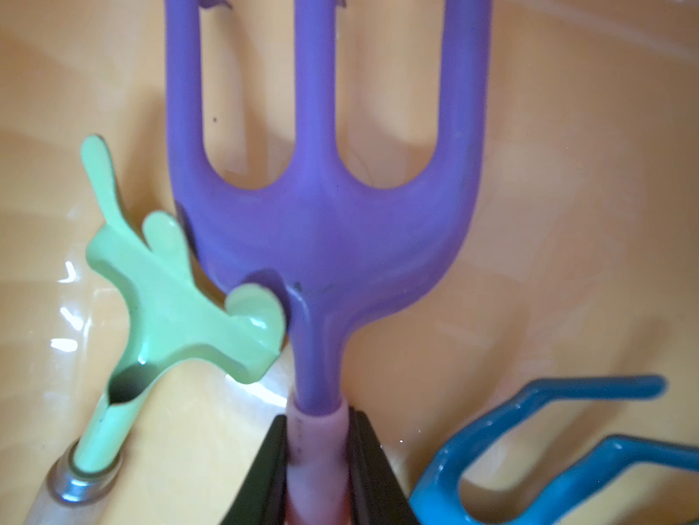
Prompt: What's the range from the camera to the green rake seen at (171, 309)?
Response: Seen from the camera, the green rake seen at (171, 309) lies at a depth of 8.2 cm.

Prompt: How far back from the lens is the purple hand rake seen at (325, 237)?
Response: Measured from the camera, the purple hand rake seen at (325, 237) is 7.3 cm away.

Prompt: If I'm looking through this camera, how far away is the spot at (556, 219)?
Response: Looking through the camera, the spot at (556, 219) is about 8.6 cm away.

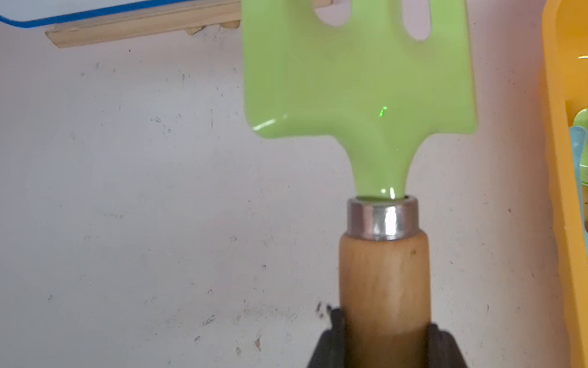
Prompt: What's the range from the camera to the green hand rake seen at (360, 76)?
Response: Seen from the camera, the green hand rake seen at (360, 76) lies at a depth of 8.1 cm.

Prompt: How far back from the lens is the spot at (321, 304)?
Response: Measured from the camera, the spot at (321, 304) is 25.0 cm away.

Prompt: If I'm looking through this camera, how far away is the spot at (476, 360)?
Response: Looking through the camera, the spot at (476, 360) is about 21.2 cm away.

